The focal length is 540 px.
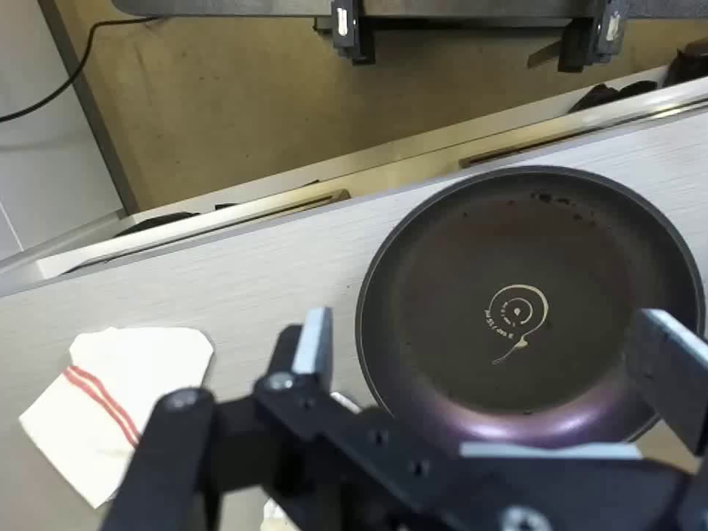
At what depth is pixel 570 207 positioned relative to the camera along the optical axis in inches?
19.45

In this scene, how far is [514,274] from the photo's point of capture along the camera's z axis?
53.0 cm

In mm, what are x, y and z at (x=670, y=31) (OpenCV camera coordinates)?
(705, -522, 1178)

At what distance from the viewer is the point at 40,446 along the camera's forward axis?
2.189 ft

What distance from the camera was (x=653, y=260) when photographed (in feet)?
1.59

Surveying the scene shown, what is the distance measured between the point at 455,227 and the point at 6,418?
59.4 cm

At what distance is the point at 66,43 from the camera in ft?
4.50

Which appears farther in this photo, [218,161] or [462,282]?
[218,161]

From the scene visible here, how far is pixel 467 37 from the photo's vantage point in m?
1.28

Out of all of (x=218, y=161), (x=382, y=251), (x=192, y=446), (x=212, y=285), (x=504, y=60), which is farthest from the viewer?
(x=218, y=161)

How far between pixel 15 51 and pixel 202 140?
0.43 m

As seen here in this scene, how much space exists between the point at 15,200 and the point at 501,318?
1017mm

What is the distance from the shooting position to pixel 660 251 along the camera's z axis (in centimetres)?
46.8

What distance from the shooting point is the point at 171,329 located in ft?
2.00

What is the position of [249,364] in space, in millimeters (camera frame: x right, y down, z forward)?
(-116, 111, 610)

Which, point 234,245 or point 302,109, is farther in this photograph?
point 302,109

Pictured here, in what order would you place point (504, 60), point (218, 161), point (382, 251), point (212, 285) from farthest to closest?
point (218, 161), point (504, 60), point (212, 285), point (382, 251)

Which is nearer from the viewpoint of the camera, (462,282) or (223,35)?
(462,282)

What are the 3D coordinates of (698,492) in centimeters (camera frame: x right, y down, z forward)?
(5.0, 3.3, 7.7)

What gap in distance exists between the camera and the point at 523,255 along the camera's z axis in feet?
1.72

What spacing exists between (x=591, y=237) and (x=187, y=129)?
1.20m

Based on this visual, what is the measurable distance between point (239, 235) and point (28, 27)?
1.05 metres

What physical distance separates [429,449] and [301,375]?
0.127ft
